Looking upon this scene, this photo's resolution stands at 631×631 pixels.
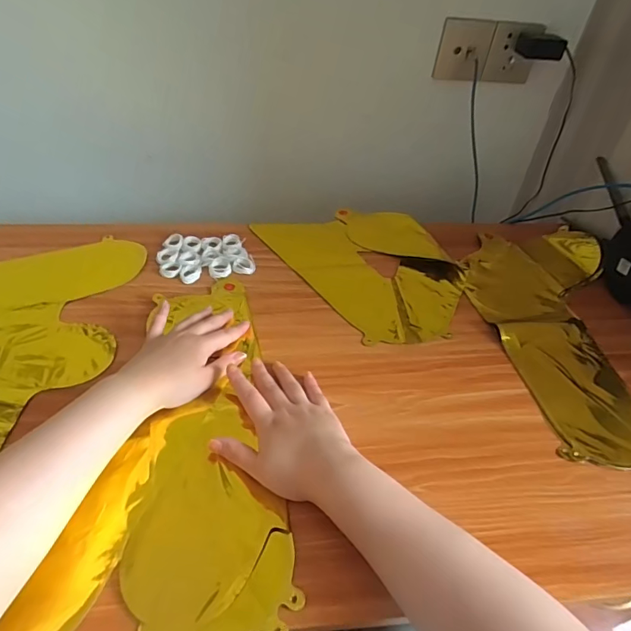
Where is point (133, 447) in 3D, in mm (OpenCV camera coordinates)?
(-178, 130, 441)

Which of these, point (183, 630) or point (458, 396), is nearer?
point (183, 630)

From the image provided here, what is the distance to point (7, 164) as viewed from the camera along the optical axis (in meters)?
0.846

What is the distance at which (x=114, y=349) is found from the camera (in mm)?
524

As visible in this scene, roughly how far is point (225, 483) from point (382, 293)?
0.324 metres

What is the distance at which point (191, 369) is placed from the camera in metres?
0.462

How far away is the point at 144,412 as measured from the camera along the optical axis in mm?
428

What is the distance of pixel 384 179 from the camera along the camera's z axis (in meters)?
0.873

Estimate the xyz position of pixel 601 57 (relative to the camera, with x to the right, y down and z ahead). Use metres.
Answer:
(0.439, -0.396, 0.690)

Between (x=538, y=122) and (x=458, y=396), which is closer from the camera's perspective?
(x=458, y=396)

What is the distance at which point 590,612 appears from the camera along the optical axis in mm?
816

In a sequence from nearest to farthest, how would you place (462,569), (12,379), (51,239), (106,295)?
(462,569)
(12,379)
(106,295)
(51,239)

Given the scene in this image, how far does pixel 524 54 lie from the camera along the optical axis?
0.732 metres

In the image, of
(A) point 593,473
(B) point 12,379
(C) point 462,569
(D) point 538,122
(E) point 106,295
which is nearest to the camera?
(C) point 462,569

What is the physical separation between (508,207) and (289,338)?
0.655 m

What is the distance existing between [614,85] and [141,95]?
0.822 meters

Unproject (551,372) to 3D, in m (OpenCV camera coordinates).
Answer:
(0.285, 0.068, 0.541)

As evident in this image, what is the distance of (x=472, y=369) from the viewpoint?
0.530m

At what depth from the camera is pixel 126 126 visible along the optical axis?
899 millimetres

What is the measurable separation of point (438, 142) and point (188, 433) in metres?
0.654

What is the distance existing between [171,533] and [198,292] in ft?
1.027

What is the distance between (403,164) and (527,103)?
265mm

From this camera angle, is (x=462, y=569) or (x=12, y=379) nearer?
(x=462, y=569)
